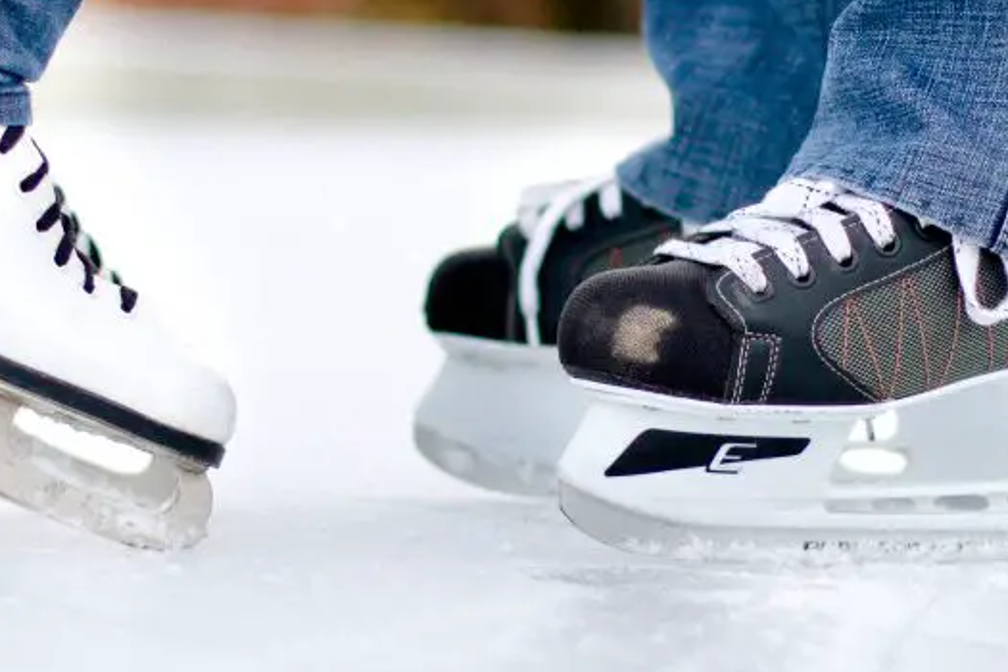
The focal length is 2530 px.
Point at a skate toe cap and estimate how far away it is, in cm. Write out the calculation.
Position in the image: (649, 333)
Endpoints: (563, 315), (734, 348)
Apparent span = √((734 - 563)² + (348 - 315)²) = 174 px
Physical span ≈ 7.5 cm
Distance = focal length · physical span / apparent span = 2530 · 7.5 / 174 = 109.1 cm
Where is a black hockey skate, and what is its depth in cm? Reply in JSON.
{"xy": [884, 398], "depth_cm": 111.8}
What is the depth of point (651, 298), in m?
1.095
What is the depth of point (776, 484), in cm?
111.1
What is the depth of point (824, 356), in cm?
110.5
